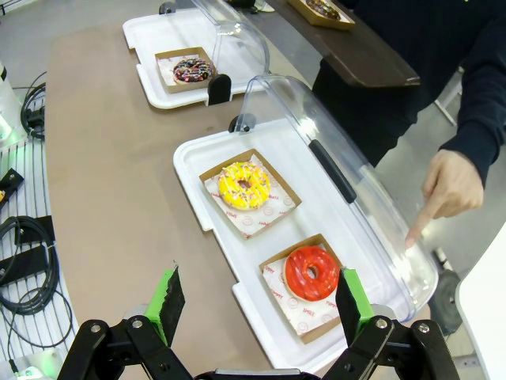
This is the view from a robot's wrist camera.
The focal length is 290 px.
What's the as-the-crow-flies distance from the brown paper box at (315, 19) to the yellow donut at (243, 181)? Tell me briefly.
Close to 36.9 cm.
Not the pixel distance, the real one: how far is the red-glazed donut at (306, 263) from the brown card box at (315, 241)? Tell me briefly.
Somewhere around 5.2 cm.
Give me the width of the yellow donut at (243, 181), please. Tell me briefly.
9.4 cm
